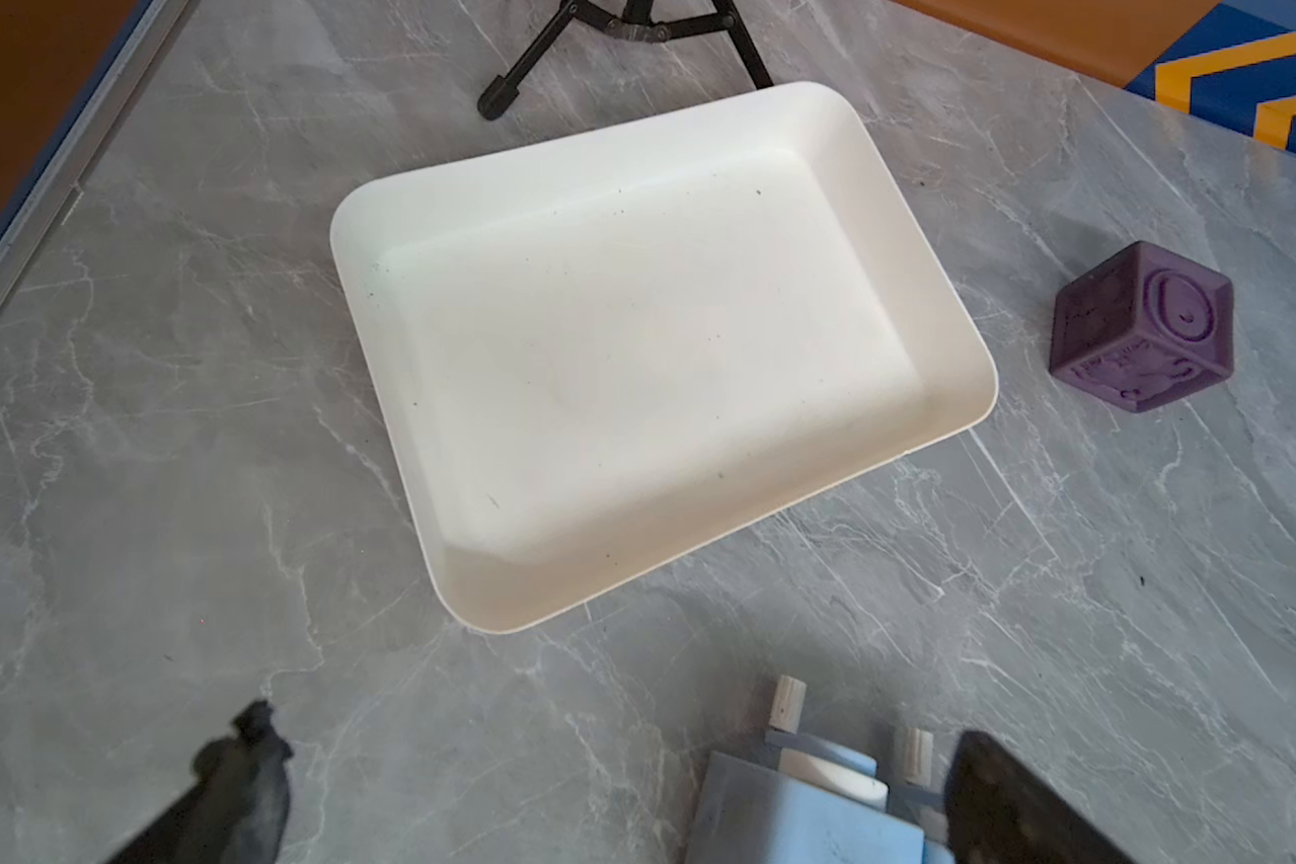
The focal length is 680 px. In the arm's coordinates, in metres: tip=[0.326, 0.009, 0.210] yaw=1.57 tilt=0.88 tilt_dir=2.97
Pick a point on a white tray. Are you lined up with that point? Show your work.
White tray: at (399, 292)
Spot straight below the gripper: (527, 715)
Error right in the picture: about -0.068 m
Error up in the picture: about 0.170 m
Picture right, in the arm's axes = (cos(yaw), sin(yaw)) = (cos(1.57), sin(1.57)) = (0.001, 1.000)
Picture up, in the arm's axes = (-sin(yaw), cos(yaw)) = (-1.000, 0.001)
Move = error right * picture right + error up * picture up = -0.068 * (0.001, 1.000) + 0.170 * (-1.000, 0.001) = (-0.170, -0.068) m
New position = tip + move = (0.326, 0.009) + (-0.170, -0.068) = (0.156, -0.059) m
Length of the move = sqrt((-0.170)^2 + (-0.068)^2) = 0.183 m
Lined up (within 0.02 m)? 0.183 >= 0.02, so no
